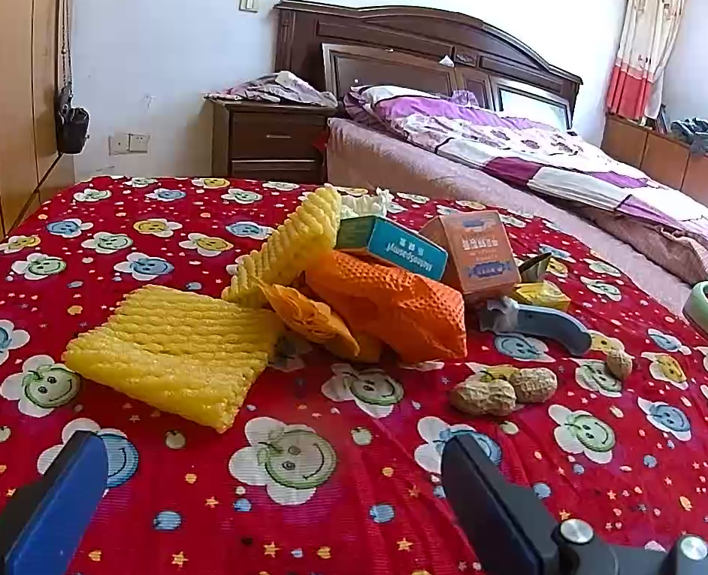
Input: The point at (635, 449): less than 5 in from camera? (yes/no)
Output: no
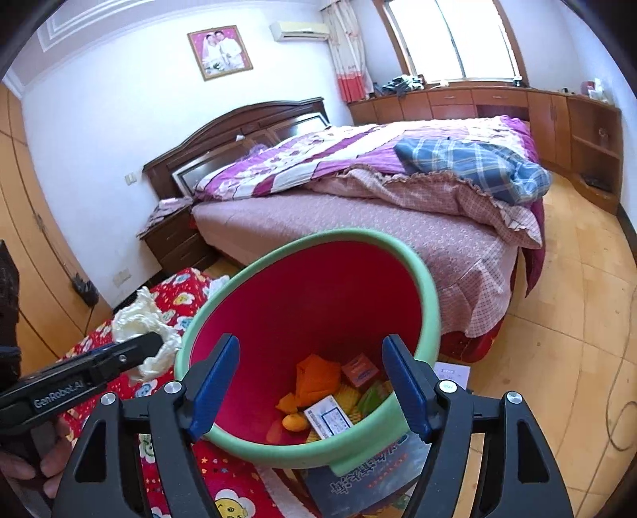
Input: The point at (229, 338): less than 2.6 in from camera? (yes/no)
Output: no
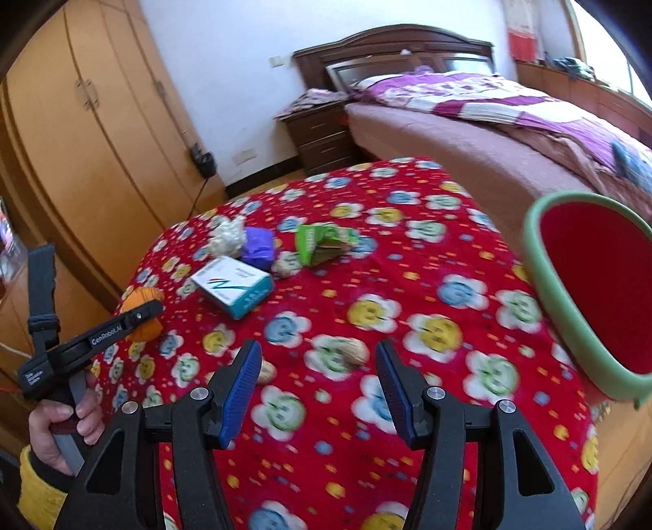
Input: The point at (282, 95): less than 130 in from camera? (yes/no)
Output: yes
